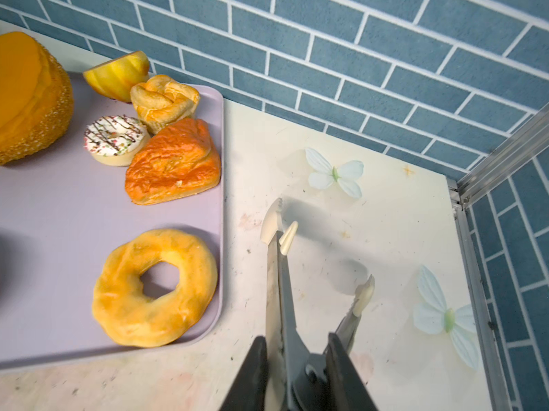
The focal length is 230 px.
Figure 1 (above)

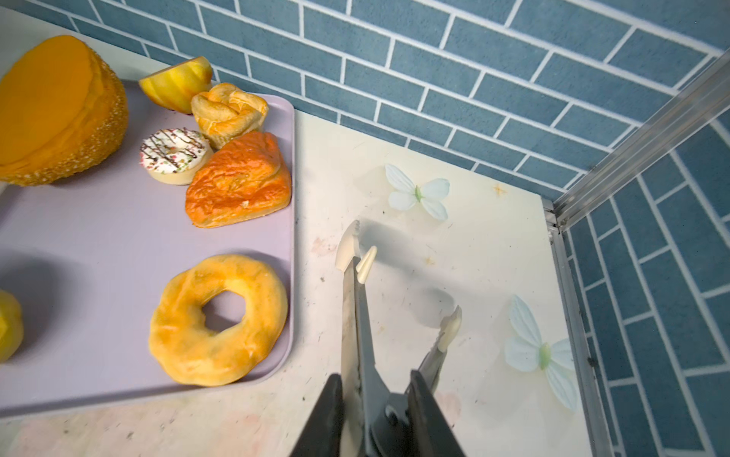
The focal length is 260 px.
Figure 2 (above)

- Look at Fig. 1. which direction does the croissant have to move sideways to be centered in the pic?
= right
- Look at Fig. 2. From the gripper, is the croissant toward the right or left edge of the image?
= left
